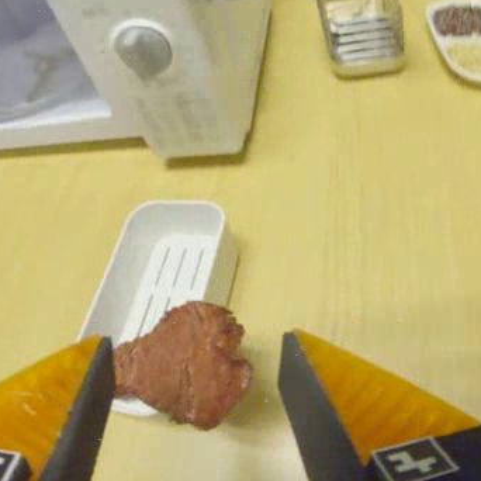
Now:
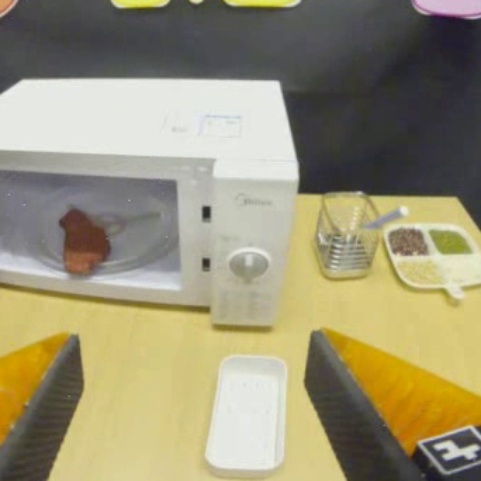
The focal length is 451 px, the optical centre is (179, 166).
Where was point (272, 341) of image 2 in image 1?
[244, 178]
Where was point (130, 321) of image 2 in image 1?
[70, 172]
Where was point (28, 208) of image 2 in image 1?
out of view
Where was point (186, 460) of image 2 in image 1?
hidden
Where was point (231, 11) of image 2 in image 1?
out of view
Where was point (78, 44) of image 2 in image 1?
out of view
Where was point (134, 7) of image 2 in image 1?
out of view
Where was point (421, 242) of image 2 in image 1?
out of view
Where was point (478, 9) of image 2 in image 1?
out of view
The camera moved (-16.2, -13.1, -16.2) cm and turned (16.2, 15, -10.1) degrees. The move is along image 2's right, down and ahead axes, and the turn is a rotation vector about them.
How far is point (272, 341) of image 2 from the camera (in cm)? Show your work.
Same point in image 1: (244, 178)
Lens distortion: too large to triangulate
Depth by eye ≈ 50.6 cm
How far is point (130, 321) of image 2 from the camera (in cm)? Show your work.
Same point in image 1: (70, 172)
Lens distortion: too large to triangulate
Depth by eye ≈ 54.1 cm
